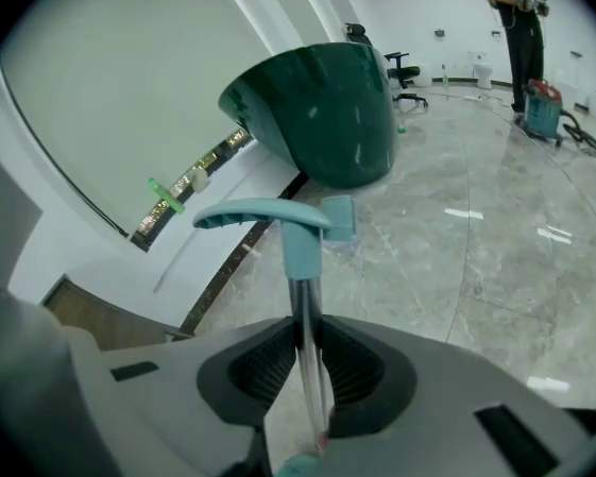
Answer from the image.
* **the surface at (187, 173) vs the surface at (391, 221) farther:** the surface at (187, 173)
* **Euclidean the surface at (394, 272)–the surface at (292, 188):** 0.87m
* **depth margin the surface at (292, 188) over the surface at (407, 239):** 0.57m
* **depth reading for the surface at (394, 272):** 0.51m
